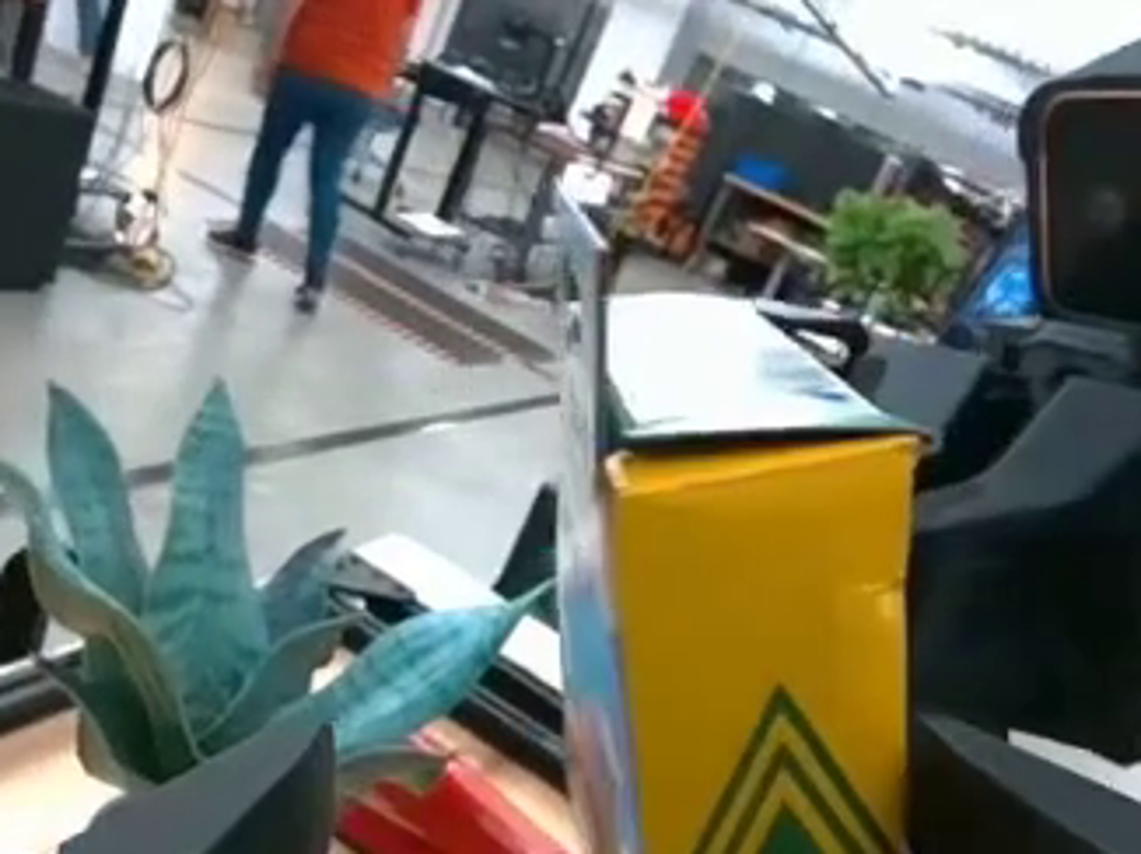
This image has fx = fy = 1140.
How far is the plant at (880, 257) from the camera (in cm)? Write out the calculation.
True size ~ 22.1 cm
Opposite edges: (826, 252), (962, 265)
Size in the image = sqrt((962 - 826)**2 + (265 - 252)**2) = 137 px
Distance from the camera = focal length * true size / size in the image = 1140 * 22.1 / 137 = 183.9 cm
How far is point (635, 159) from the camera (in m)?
5.409
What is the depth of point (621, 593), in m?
0.088
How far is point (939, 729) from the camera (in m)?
0.102
